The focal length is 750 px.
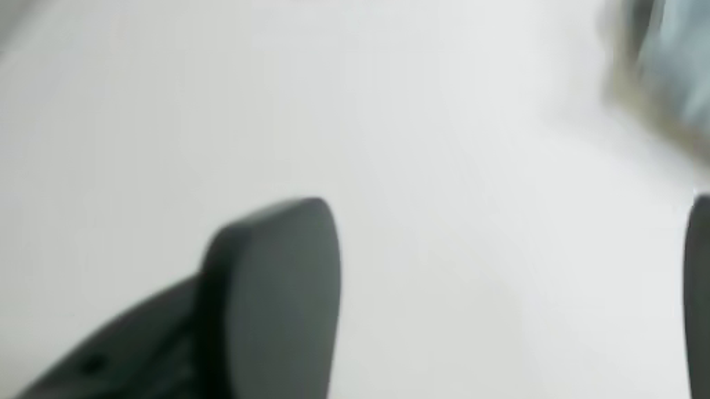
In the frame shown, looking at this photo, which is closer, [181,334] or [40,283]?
[181,334]

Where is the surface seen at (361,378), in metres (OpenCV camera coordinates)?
(0.003, 0.063, 0.265)

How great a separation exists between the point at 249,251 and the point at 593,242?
18.6 centimetres

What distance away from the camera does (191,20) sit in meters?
0.448

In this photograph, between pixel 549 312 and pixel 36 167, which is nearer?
pixel 549 312

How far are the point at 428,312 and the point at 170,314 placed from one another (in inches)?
7.28

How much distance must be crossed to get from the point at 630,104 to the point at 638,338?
10.3 centimetres

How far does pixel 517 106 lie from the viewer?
0.309 m

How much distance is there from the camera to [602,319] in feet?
0.766

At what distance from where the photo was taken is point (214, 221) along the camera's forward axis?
34.3 centimetres

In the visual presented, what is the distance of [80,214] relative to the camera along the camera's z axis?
0.381m

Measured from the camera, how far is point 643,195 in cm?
25.6

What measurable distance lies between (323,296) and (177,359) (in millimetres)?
34

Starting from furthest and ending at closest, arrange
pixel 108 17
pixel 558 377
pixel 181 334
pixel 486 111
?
pixel 108 17 > pixel 486 111 > pixel 558 377 > pixel 181 334

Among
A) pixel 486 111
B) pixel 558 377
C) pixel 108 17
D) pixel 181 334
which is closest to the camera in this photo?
pixel 181 334

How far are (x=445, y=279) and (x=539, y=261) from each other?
3.6 centimetres

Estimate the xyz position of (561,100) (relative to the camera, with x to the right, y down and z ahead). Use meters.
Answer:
(0.083, -0.041, 0.300)

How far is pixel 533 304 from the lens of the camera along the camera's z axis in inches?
9.82

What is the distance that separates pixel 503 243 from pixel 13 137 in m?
0.283

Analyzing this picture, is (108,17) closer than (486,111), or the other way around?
(486,111)

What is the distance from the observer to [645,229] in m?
0.247

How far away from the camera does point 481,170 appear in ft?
0.973

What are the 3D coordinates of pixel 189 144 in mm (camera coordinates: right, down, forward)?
(-73, -24, 384)
